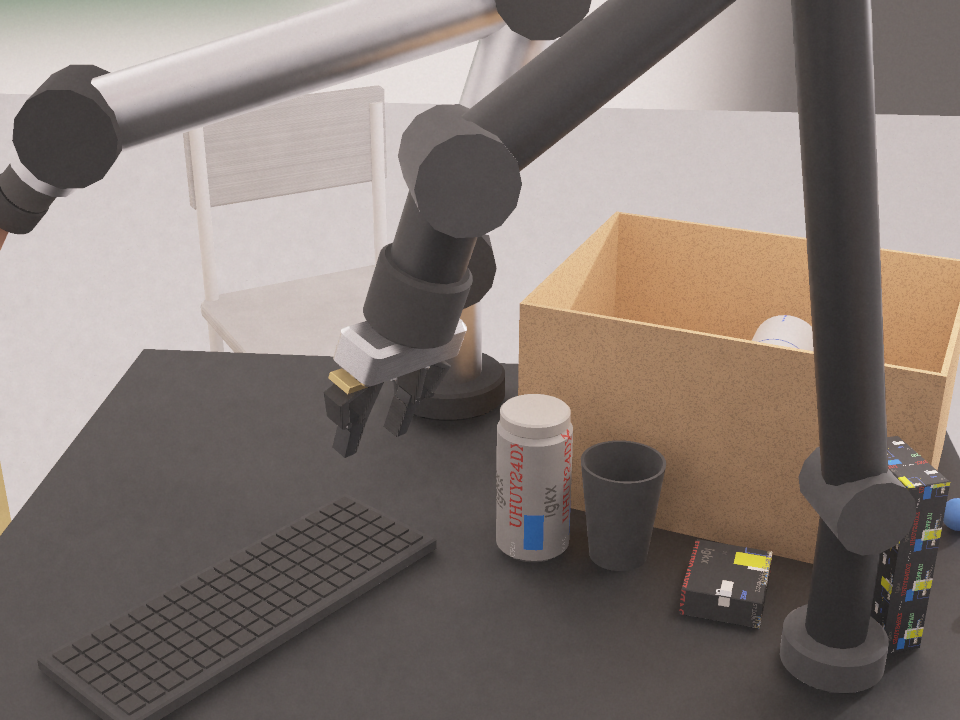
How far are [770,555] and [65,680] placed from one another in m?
0.638

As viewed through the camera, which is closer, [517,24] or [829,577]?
[829,577]

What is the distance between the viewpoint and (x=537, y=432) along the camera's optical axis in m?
1.180

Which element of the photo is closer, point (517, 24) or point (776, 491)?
point (776, 491)

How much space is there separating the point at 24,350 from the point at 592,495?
2.650m

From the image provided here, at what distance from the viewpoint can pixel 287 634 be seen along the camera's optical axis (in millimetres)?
1131

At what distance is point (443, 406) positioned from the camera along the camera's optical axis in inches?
58.76

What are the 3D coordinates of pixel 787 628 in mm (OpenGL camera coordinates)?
(262, -229, -1098)

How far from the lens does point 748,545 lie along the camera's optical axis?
4.150ft

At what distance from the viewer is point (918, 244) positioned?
4.222 meters

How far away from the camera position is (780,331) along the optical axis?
1367mm

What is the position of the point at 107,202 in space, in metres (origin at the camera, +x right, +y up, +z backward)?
(-1.333, 0.564, -4.605)

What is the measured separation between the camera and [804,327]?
4.536 ft

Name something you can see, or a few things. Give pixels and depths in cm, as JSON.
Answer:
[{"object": "cup", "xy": [620, 502], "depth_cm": 118.8}, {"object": "box", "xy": [726, 583], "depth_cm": 116.6}]

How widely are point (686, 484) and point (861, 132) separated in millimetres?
484

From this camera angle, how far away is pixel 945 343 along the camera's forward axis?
1.406 m

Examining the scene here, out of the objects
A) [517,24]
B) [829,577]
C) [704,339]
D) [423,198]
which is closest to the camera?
[423,198]

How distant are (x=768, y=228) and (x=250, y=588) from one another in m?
3.460
